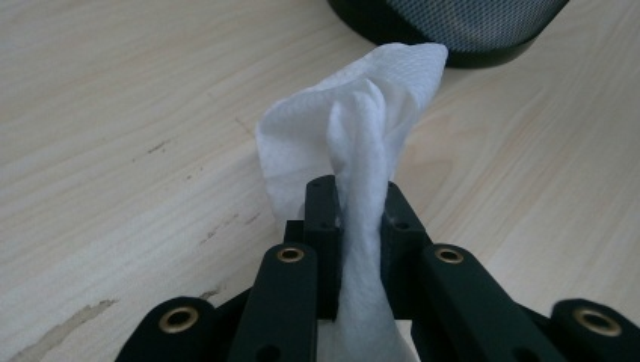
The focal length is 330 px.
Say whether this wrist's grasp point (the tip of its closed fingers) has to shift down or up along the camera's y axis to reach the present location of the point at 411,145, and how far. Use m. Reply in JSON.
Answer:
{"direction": "up", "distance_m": 0.027}

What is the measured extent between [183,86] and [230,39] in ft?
0.173

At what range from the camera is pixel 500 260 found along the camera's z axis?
0.160m

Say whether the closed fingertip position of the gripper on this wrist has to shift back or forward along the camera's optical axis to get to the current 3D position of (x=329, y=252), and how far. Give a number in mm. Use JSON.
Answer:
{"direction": "back", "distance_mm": 34}

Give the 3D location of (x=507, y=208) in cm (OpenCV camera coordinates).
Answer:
(10.3, 1.6, 17.7)

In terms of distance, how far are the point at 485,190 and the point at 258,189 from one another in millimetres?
124

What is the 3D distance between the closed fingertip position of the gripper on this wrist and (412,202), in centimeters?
7.1

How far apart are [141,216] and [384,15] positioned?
0.195 meters

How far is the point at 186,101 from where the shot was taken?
0.189m

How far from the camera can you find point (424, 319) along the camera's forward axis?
2.91 inches

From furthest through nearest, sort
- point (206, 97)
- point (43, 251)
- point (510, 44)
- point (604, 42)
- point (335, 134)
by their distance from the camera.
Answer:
point (604, 42), point (510, 44), point (206, 97), point (43, 251), point (335, 134)

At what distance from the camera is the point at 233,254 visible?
0.478 ft

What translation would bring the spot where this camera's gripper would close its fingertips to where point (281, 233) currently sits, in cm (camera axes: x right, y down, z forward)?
(-2.7, 1.7, 3.6)

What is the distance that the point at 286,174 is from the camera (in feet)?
0.481

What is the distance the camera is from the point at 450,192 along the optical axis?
17.8 cm

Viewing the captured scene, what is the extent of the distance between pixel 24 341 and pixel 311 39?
8.70 inches

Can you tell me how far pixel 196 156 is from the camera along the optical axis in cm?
17.0

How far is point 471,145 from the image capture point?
0.650 ft

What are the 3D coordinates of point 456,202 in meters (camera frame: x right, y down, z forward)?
(0.074, 0.012, 0.175)

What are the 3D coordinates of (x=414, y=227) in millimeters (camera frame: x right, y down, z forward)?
(23, 11, 78)

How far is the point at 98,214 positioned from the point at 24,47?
13.3 centimetres

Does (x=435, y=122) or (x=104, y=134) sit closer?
(x=104, y=134)

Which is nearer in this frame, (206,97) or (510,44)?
(206,97)

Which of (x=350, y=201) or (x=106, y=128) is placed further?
(x=106, y=128)

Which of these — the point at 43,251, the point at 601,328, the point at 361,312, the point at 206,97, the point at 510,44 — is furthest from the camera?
the point at 510,44

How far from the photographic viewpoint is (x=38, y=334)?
12.1 centimetres

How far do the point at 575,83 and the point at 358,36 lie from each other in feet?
0.552
